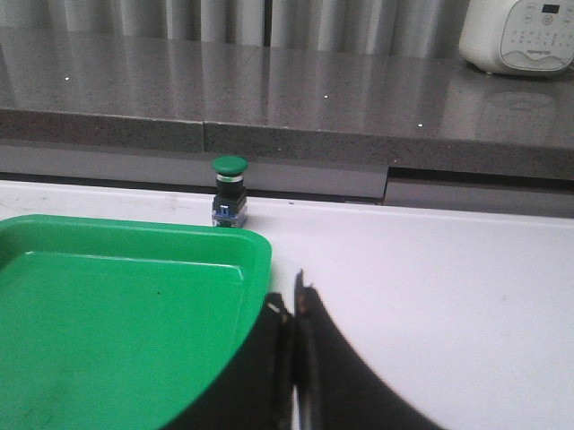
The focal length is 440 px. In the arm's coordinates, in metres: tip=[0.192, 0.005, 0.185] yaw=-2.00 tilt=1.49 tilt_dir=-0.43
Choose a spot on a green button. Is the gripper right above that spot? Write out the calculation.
Green button: pixel (230, 190)
Going straight down, the gripper lands: below the image
Gap right in the image: about -0.059 m
Gap up in the image: about 0.334 m
Image right, in the arm's axes = (cos(yaw), sin(yaw)) = (cos(-2.00), sin(-2.00)) = (-0.416, -0.909)
Image up, in the arm's axes = (-sin(yaw), cos(yaw)) = (0.909, -0.416)
Move = gap right * image right + gap up * image up = -0.059 * (-0.416, -0.909) + 0.334 * (0.909, -0.416) = (0.328, -0.085) m
New position = tip + move = (0.192, 0.005) + (0.328, -0.085) = (0.520, -0.080) m
Length of the move = sqrt(0.328^2 + (-0.085)^2) = 0.339 m
Lined up (within 0.02 m)? 0.339 >= 0.02, so no
